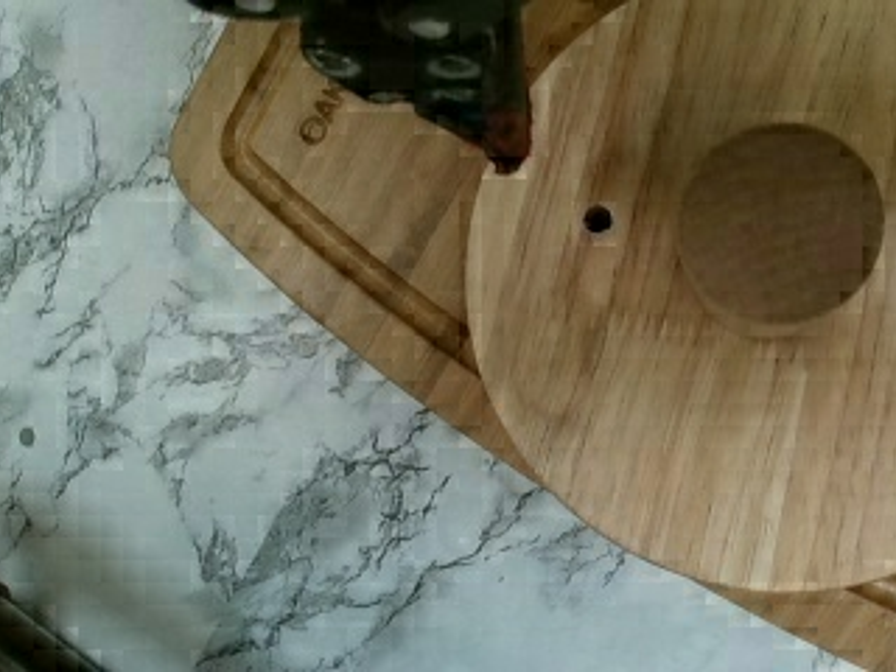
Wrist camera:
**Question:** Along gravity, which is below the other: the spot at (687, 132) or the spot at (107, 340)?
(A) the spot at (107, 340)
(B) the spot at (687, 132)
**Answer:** (A) the spot at (107, 340)

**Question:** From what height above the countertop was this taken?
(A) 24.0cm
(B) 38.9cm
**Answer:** (A) 24.0cm

